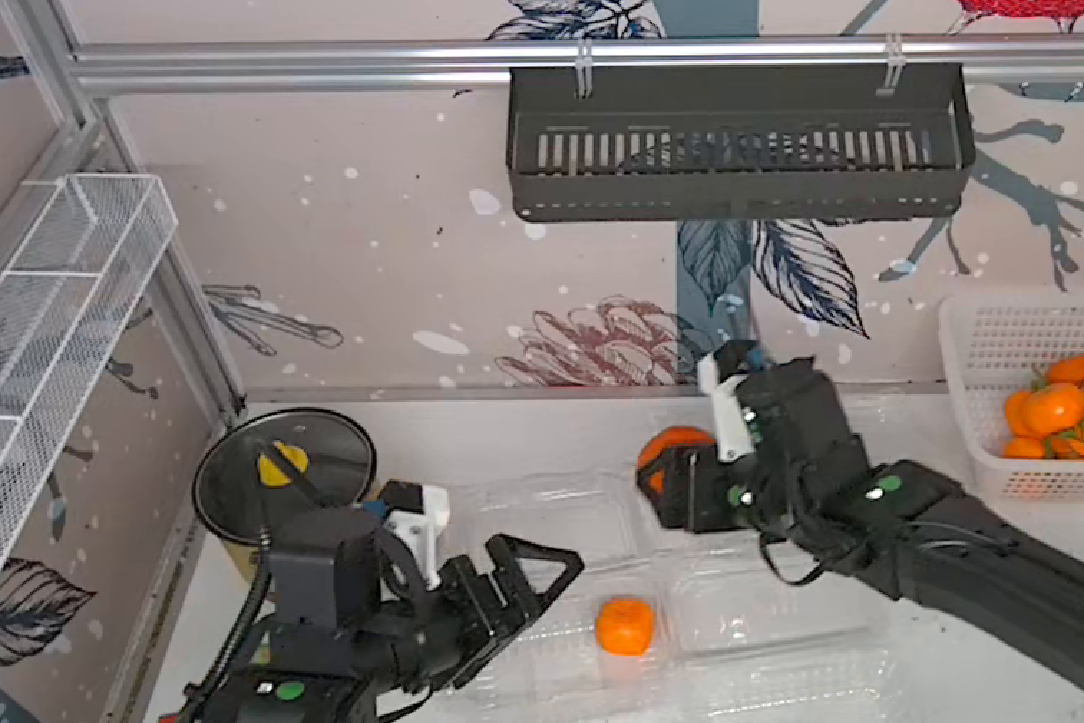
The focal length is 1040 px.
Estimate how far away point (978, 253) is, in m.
1.151
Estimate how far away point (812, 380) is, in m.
0.686
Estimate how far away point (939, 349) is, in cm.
114.0
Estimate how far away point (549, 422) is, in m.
1.268
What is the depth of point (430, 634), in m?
0.697
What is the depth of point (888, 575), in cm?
64.6
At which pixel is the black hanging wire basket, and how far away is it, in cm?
(861, 139), 95.6 cm
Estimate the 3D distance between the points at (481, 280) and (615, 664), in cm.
46.2
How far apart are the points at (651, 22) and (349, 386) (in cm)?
57.1
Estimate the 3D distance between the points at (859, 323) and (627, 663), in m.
0.504
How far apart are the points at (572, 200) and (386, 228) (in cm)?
28.4
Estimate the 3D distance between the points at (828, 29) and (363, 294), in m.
0.573
